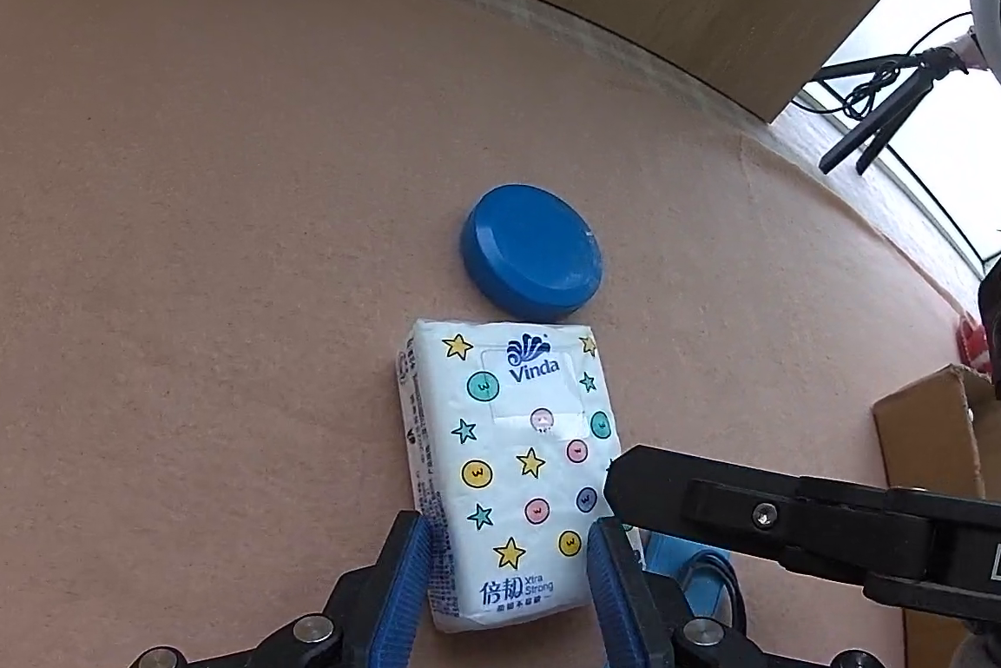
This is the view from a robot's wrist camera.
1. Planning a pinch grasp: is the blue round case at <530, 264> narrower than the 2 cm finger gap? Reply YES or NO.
NO
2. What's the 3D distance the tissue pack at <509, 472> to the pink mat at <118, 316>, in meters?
0.111 m
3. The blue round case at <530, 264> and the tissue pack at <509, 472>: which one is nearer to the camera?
the tissue pack
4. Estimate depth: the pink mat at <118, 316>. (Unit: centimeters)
11.5 cm
